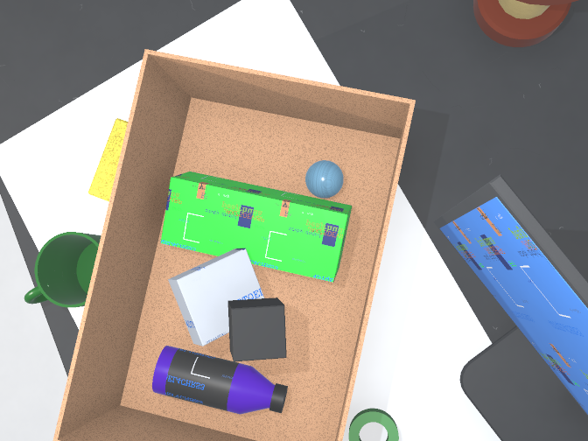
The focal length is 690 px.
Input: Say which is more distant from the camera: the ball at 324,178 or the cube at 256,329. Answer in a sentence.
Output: That's the ball.
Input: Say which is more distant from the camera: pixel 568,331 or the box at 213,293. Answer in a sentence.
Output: That's the box at 213,293.
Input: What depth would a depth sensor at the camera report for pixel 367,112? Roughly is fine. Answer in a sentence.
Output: It's about 28 in away.
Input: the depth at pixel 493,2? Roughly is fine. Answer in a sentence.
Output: I'd estimate 30 in.
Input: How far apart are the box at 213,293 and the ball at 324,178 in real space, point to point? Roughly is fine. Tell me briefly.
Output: 7 in
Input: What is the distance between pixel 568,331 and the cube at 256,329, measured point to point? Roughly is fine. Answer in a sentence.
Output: It's about 11 in.
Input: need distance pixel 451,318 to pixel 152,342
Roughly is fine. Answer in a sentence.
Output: I'd say 14 in.
